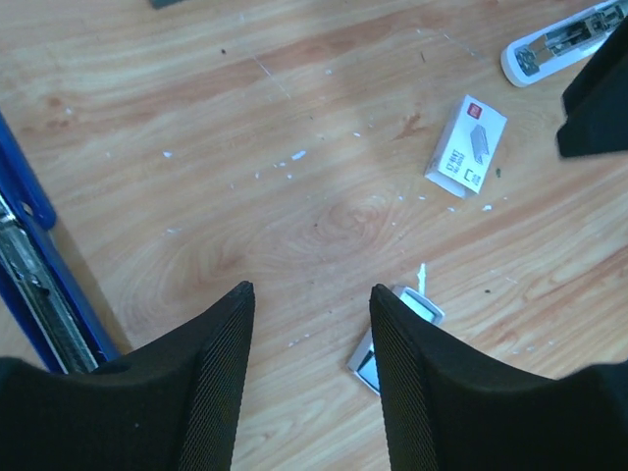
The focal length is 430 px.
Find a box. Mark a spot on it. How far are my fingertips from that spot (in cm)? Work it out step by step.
Where the fingertips would meet: at (310, 292), depth ≈ 14.9 cm
Box: at (471, 136), depth ≈ 25.0 cm
Ahead = object depth - fingertip depth = 25.0 - 14.9 = 10.1 cm
Right of the fingertips ≈ 9.5 cm
Down from the fingertips ≈ -7.9 cm
Straight-line distance = √(ahead² + right² + down²) = √(10.1² + 9.5² + (-7.9)²) = 16.0 cm
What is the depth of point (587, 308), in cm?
28.3
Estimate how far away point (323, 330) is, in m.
0.234
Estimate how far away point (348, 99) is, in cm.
24.9
